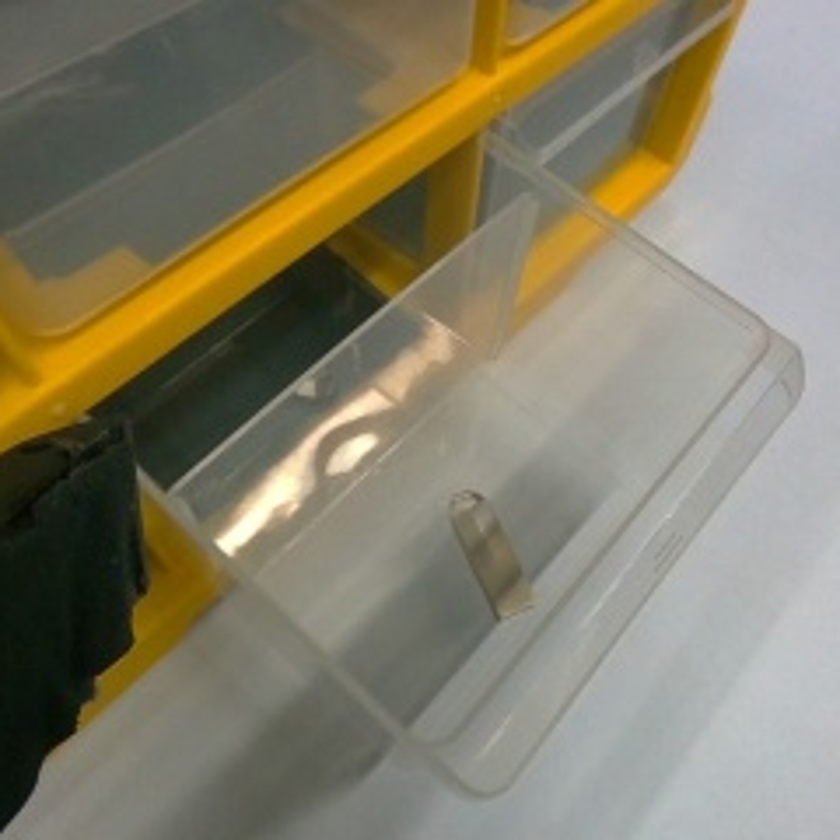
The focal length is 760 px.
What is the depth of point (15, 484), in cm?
7.0
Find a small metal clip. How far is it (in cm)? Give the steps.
Location: (488, 551)
Edges: (460, 493), (519, 612)
Span in the image = √((519 − 460)² + (612 − 493)²) = 133 px
Physical span ≈ 3.7 cm
Depth = focal length × physical span / span in the image = 760 × 3.7 / 133 = 21.1 cm
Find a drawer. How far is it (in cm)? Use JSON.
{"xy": [92, 124], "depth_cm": 11.3}
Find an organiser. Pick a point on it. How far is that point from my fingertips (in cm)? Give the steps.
Where the fingertips would meet: at (509, 471), depth ≈ 11.4 cm
Organiser: at (586, 439), depth ≈ 26.8 cm
Ahead = object depth − fingertip depth = 26.8 − 11.4 = 15.4 cm
Right of the fingertips ≈ 4.0 cm
Down from the fingertips ≈ -0.1 cm
Total distance = √(ahead² + right² + down²) = √(15.4² + 4.0² + (-0.1)²) = 15.9 cm
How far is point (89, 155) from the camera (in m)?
0.12
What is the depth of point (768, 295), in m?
0.31
